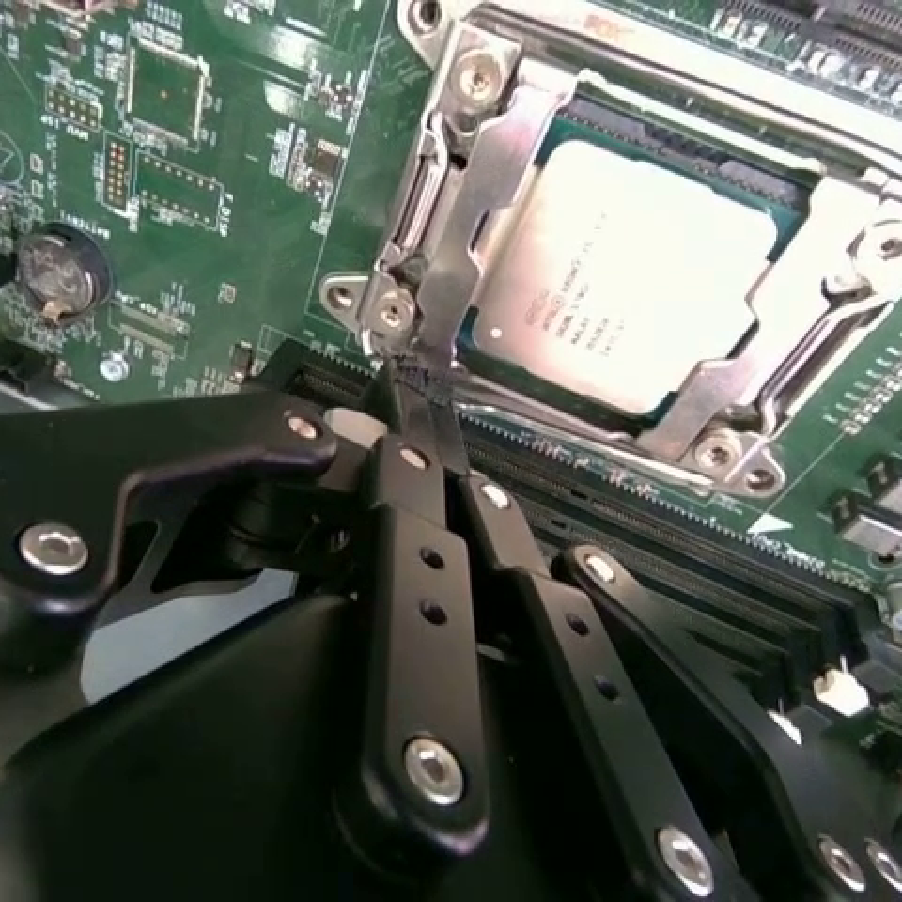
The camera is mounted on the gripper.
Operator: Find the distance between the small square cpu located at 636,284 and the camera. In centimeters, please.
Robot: about 12.8 centimeters
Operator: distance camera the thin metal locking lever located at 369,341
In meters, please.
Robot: about 0.165 meters
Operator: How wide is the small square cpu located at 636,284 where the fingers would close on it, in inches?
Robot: about 1.7 inches
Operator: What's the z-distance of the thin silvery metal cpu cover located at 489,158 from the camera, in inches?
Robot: about 4.9 inches
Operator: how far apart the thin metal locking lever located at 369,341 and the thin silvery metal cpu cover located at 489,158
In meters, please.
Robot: about 0.051 meters
